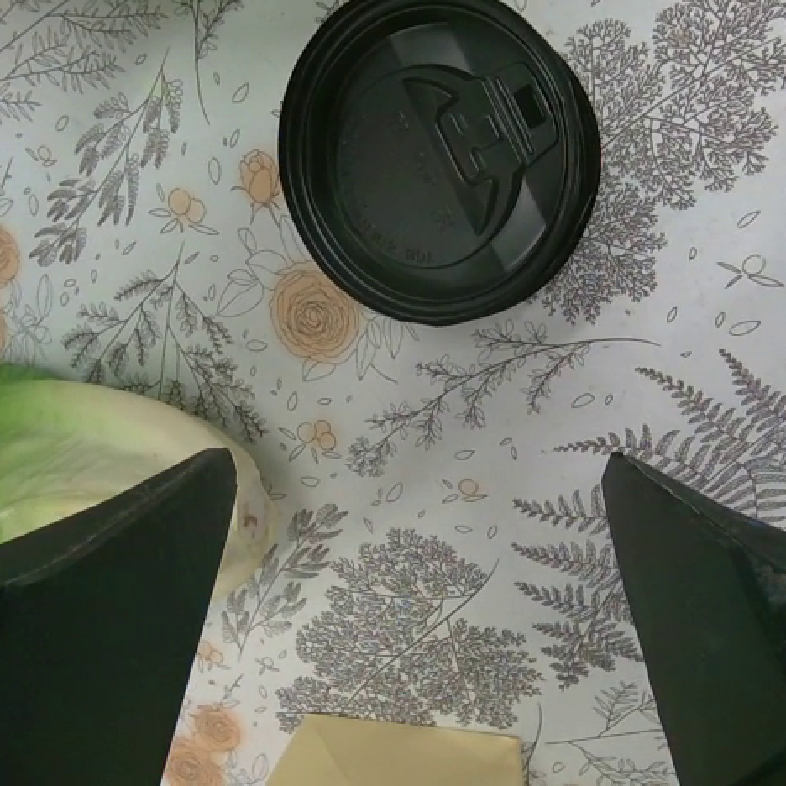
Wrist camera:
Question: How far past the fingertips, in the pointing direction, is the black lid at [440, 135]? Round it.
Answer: Approximately 10 cm.

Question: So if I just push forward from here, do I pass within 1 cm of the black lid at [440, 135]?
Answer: no

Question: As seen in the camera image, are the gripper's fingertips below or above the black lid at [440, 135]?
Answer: Below.

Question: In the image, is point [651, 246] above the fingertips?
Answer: Yes.

